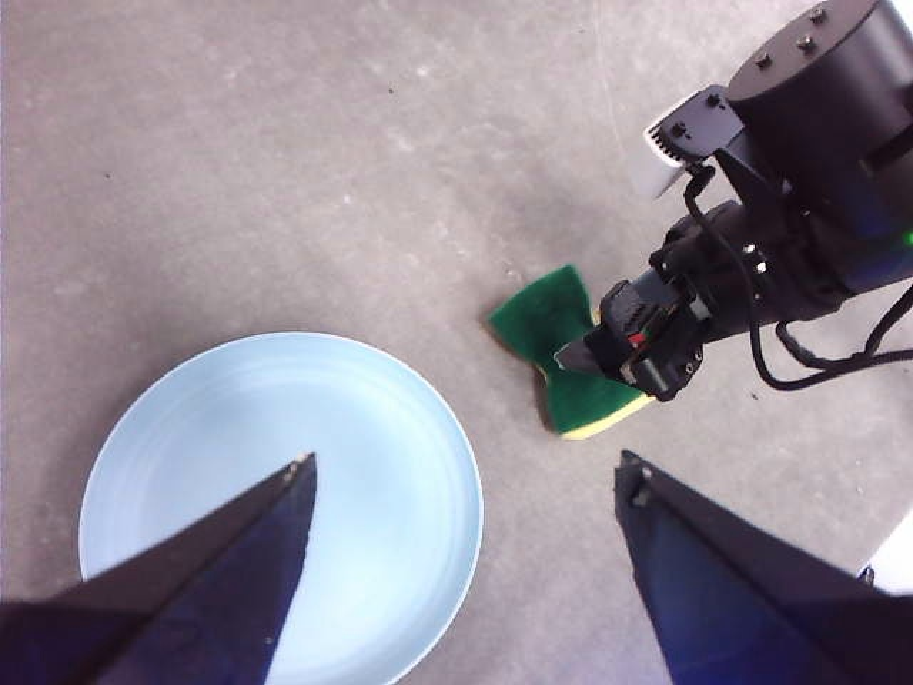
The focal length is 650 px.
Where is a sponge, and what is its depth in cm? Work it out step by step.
Location: (547, 314)
Endpoints: (527, 287), (607, 426)
Apparent size = √((607 - 527)² + (426 - 287)²) = 160 px
Real size ≈ 10.9 cm
Distance = focal length × real size / apparent size = 650 × 10.9 / 160 = 44.3 cm
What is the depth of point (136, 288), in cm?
40.5
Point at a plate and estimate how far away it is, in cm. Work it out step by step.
Location: (261, 400)
Endpoints: (131, 407), (464, 595)
Apparent size = √((464 - 131)² + (595 - 407)²) = 382 px
Real size ≈ 20.3 cm
Distance = focal length × real size / apparent size = 650 × 20.3 / 382 = 34.5 cm
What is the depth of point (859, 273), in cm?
27.4
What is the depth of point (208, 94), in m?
0.495
